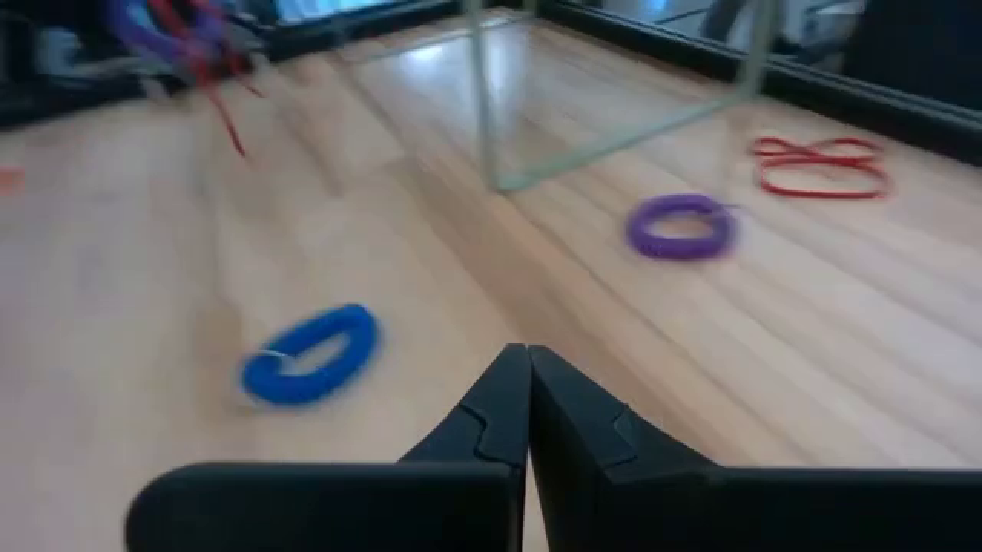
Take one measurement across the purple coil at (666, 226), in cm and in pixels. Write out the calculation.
True span ≈ 5.2 cm
Edge pixels: (626, 226), (735, 226)
Span in pixels = 735 - 626 = 109 px
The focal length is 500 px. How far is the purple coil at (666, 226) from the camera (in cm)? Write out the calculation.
Depth = focal length · true span / span in pixels = 500 · 5.2 / 109 = 23.9 cm
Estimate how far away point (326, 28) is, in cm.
56.8
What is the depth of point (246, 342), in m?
0.229
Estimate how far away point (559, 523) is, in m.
0.077
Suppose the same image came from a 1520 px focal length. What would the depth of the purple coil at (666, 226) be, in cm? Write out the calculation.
Depth = focal length · true span / span in pixels = 1520 · 5.2 / 109 = 72.5 cm
